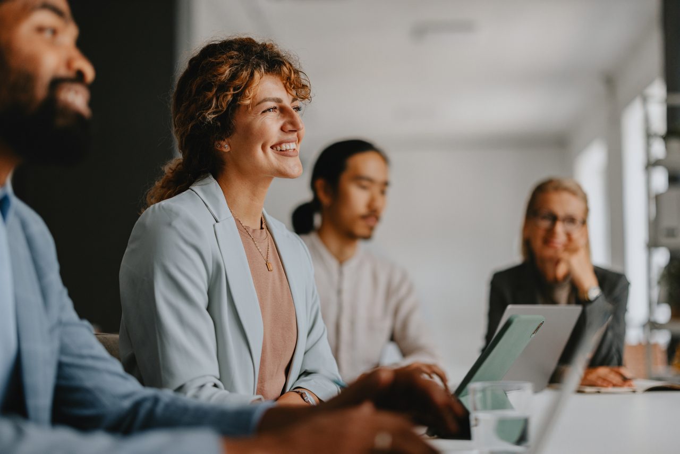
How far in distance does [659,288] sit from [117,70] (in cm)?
334

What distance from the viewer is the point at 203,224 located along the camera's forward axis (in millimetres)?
1381

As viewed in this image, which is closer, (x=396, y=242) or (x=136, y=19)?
(x=136, y=19)

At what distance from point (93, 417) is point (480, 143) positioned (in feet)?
35.1

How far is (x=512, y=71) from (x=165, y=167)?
6.39 m

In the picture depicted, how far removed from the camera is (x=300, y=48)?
6.53 meters

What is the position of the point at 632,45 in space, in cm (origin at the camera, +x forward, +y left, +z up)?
(664, -276, 171)

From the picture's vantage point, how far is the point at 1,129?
2.83ft

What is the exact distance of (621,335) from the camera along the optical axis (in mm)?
2402

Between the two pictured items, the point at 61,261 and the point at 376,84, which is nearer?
the point at 61,261

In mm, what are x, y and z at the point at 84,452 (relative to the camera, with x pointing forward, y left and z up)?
(664, 241, -213)

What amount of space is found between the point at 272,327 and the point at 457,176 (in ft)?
33.3

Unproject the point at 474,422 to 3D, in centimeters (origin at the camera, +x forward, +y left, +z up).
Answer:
(91, -17, -25)

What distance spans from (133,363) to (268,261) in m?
0.38

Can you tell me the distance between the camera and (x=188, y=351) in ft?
4.12

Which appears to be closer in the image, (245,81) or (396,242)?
(245,81)

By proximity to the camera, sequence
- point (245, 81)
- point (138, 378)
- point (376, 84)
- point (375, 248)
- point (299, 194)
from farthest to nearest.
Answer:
point (299, 194) → point (376, 84) → point (375, 248) → point (245, 81) → point (138, 378)

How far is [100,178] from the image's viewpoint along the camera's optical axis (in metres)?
3.92

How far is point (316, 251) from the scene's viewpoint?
289 cm

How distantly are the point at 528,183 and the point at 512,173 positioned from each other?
1.02 ft

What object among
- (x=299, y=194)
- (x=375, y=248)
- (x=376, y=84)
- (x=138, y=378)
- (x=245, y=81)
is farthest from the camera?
(x=299, y=194)

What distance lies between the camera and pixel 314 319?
65.4 inches

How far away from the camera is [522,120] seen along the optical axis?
988cm
